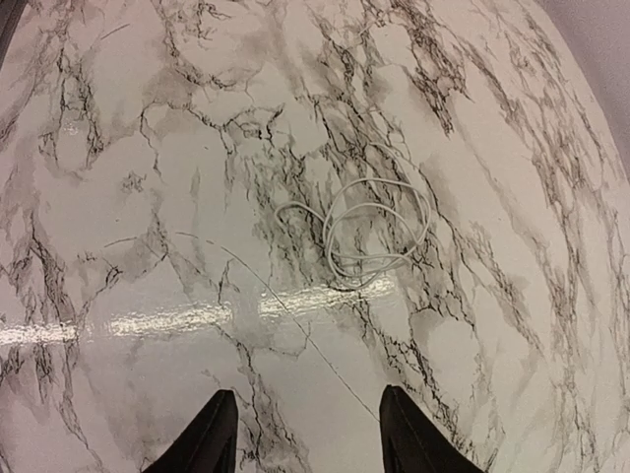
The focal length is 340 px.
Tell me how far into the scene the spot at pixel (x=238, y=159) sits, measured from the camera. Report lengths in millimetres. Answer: 214
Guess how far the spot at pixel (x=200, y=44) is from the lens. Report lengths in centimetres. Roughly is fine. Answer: 23
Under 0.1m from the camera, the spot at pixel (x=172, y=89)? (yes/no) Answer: No.
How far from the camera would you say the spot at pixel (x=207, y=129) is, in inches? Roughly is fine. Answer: 8
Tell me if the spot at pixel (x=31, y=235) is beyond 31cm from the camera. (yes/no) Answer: No.
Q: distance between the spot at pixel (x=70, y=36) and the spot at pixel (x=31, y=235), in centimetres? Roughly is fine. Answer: 18
